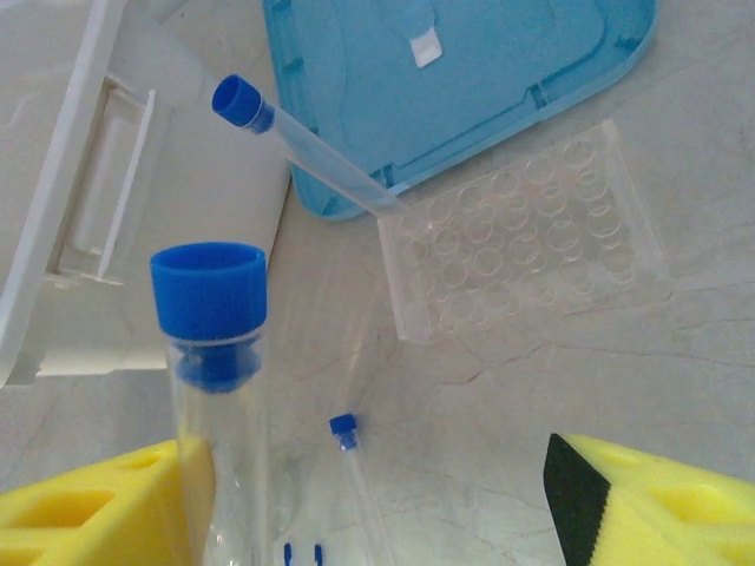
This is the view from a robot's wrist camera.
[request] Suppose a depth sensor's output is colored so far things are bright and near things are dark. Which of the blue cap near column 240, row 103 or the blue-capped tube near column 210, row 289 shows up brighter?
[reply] the blue cap
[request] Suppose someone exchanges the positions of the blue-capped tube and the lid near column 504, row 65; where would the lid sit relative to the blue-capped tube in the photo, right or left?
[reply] left
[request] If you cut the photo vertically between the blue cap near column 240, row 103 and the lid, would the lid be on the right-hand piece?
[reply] yes
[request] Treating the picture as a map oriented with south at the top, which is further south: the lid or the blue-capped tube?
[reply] the lid
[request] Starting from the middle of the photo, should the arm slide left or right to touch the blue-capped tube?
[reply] left
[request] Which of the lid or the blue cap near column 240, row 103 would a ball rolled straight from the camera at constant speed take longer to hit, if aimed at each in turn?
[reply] the lid
